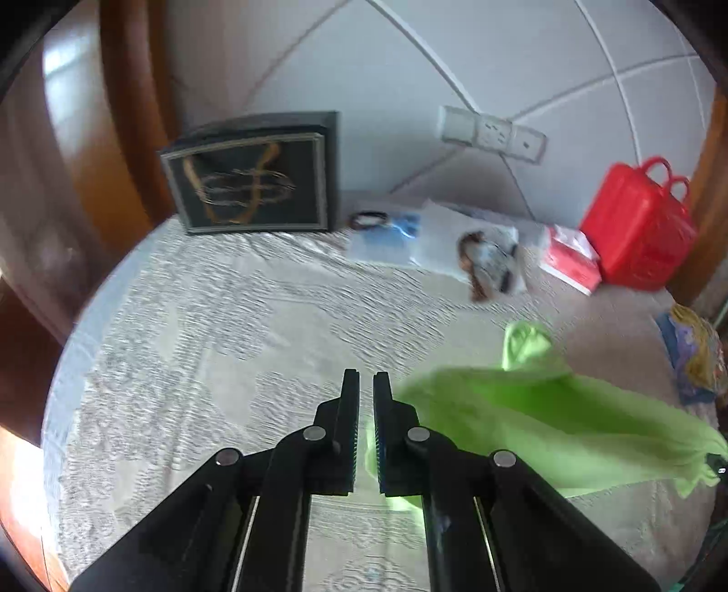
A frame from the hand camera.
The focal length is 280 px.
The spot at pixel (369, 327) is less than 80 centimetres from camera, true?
Yes
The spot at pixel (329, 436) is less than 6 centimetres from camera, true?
No
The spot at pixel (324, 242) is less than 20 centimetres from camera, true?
No
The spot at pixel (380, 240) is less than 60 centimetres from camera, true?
Yes
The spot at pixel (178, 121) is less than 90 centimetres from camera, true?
Yes
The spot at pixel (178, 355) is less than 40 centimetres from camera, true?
Yes
